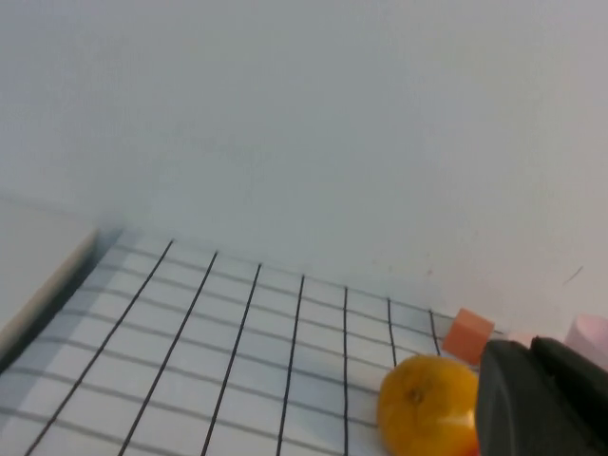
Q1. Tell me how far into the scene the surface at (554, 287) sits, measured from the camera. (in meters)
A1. That's 0.66 m.

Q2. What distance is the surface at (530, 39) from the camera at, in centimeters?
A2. The depth is 54 cm.

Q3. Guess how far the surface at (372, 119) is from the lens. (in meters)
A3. Around 0.58 m.

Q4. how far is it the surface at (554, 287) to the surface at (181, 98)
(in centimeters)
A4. I get 45 cm.

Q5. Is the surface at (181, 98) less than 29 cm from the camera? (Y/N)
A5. N

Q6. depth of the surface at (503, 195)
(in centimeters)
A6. 61 cm from the camera.

